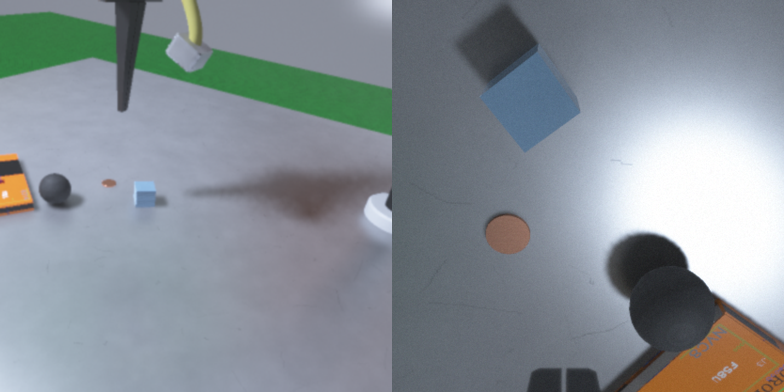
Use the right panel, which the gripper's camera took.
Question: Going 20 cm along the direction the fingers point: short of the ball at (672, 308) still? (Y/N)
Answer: N

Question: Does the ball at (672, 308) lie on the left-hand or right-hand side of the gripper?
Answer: Right

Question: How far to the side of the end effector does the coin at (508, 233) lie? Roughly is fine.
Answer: 3 cm to the left

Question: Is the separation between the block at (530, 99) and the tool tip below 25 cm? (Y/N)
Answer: Y

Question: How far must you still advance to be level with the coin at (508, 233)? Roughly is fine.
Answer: 12 cm

